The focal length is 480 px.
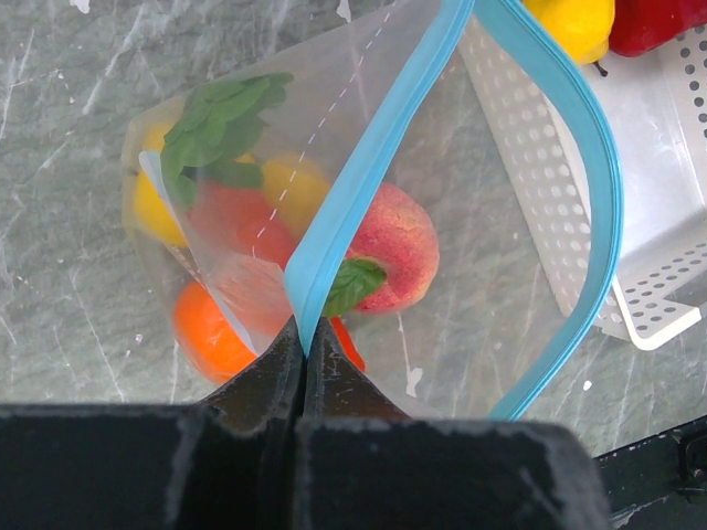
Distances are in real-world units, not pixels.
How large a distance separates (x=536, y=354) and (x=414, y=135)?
0.219m

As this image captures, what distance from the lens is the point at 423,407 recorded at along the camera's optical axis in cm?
39.5

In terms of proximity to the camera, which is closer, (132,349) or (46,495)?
(46,495)

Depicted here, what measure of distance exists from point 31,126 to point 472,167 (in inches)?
12.56

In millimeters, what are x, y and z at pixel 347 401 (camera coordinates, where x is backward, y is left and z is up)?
(-82, 1, -23)

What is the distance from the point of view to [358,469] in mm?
32

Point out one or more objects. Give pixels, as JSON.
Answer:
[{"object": "yellow lemon", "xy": [150, 208]}]

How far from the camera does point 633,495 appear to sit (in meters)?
0.472

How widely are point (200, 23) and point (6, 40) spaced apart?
0.120 meters

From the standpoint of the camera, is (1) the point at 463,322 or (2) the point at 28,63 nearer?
(2) the point at 28,63

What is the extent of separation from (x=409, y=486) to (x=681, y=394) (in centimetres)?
57.0

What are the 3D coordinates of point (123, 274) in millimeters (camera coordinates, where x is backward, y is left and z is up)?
(-317, 157, -6)

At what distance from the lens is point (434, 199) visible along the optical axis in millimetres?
386

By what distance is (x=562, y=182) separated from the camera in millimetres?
344

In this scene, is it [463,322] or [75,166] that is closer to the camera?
[75,166]

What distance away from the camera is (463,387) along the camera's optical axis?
0.407 metres

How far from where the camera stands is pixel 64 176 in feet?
0.991

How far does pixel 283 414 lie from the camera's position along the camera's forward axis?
75mm
